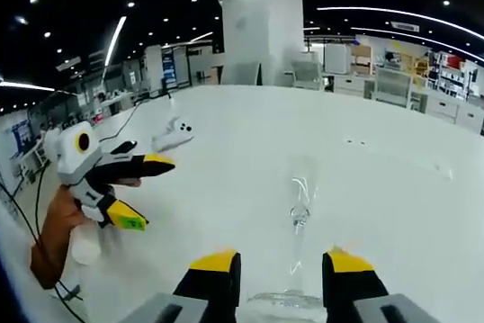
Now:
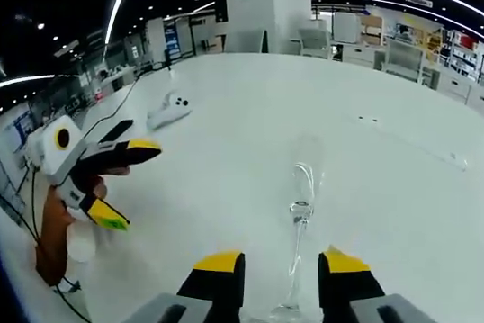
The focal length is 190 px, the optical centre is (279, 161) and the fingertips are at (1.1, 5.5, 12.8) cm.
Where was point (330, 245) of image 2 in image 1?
[334, 245]
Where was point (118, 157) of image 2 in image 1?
[133, 168]
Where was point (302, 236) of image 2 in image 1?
[301, 236]
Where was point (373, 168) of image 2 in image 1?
[363, 181]
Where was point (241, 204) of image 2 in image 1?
[244, 213]
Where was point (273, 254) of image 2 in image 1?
[275, 252]
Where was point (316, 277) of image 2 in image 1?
[320, 276]
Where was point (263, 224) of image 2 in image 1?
[264, 228]
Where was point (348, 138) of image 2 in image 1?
[339, 157]
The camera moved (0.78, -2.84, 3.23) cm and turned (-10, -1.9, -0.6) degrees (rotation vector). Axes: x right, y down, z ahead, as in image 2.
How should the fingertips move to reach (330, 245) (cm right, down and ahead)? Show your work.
Match in image 1: (334, 245)
Lens distortion: significant, but it mostly cancels in the depth
With the camera's turn undone = (334, 245) rotated by (10, 1.9, 0.6) degrees = (337, 209)
Disparity in y = 209 - 245 = -36 px
Pixels from centre = 209 - 161 = 48 px
Depth = (focal length * move down - pixels from centre * move ahead) / disparity = (190 * (-2.84) - 48 * 3.23) / (-36) = (-539.6 - 155.04) / (-36) = -694.64 / (-36) = 19.3 cm
Right of the camera: about 5.7 cm
Down from the camera: about 9.4 cm
From the fingertips = (right, down, depth) - fingertips = (5.7, 9.4, 19.3) - (1.1, 5.5, 12.8) = (4.6, 3.9, 6.5) cm
If I closed now, would that point be between the fingertips? no
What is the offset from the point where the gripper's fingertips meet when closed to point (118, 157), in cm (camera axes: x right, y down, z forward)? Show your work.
Match in image 1: (133, 168)
Lens distortion: too large to triangulate
Estimated depth: about 18.7 cm
Right of the camera: about -21.6 cm
Down from the camera: about -0.6 cm
From the fingertips = (right, down, depth) - fingertips = (-21.6, -0.6, 18.7) - (1.1, 5.5, 12.8) = (-22.7, -6.1, 5.9) cm
If I closed now, would that point be between the fingertips? no
